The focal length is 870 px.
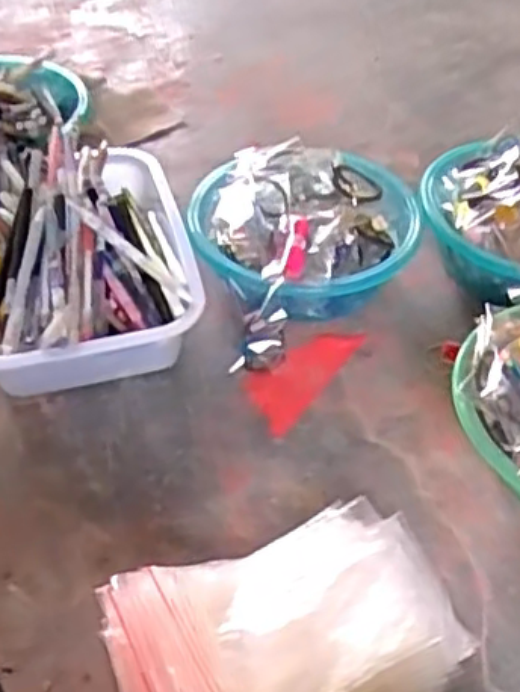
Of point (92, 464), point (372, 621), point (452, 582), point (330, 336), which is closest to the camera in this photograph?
point (372, 621)

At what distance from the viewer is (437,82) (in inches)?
45.92

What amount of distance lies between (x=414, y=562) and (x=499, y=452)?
10.6 centimetres

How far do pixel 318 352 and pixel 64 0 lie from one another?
2.659 feet

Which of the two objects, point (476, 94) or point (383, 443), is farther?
point (476, 94)

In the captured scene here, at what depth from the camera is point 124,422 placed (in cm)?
75.3

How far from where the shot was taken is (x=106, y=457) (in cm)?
73.2

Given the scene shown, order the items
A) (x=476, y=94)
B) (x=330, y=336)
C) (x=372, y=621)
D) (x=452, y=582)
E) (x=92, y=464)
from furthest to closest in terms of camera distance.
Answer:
(x=476, y=94), (x=330, y=336), (x=92, y=464), (x=452, y=582), (x=372, y=621)

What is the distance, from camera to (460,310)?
2.774 feet

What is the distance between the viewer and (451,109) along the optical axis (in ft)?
3.60

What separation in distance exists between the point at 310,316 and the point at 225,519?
0.23 metres

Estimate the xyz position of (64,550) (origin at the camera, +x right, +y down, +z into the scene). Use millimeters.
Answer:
(-148, 156, 667)

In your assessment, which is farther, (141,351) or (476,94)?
(476,94)

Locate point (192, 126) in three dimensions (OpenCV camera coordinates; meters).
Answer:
(-0.084, -0.277, 1.102)

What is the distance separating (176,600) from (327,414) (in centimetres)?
24.6

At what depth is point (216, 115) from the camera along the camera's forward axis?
1.14 m

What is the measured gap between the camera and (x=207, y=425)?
0.74m

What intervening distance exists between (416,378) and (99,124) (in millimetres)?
515

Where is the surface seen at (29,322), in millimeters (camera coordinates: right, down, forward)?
(-192, -19, 734)

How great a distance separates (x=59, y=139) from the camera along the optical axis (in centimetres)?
90.3

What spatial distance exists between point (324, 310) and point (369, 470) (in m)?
0.18

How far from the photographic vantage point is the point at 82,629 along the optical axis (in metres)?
0.62

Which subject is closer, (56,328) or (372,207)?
(56,328)
